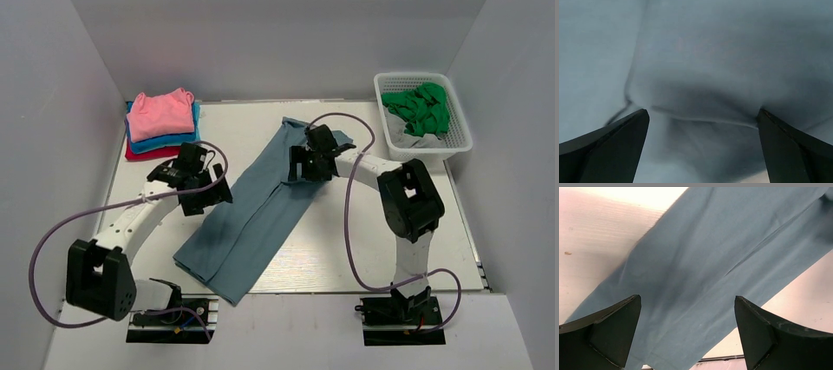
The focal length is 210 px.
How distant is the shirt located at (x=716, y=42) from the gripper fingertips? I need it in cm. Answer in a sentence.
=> The gap is 5.2cm.
